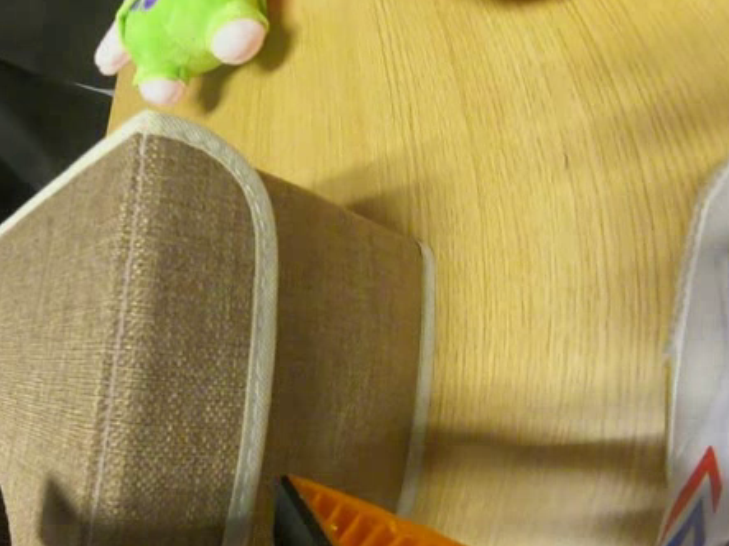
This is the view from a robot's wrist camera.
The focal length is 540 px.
How far is it from the worktop located at (550,134) over to the small plush toy located at (195,10)? Answer in inches. Format: JSON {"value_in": 11.1}
Where along the depth axis is the small plush toy located at (195,10), counting from the camera? Answer in inches. Format: JSON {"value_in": 14.1}
how far between pixel (550,369) and pixel (545,459)
Answer in inches. Format: JSON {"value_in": 1.8}
Which object has the greater depth, the worktop located at (550,134) or pixel (120,25)? Format: JSON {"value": "pixel (120,25)"}
Is pixel (550,369) at less than 20 in from the camera? Format: JSON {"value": true}
How far back from the lens is pixel (487,395)? Answer in inches. Format: JSON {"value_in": 10.0}
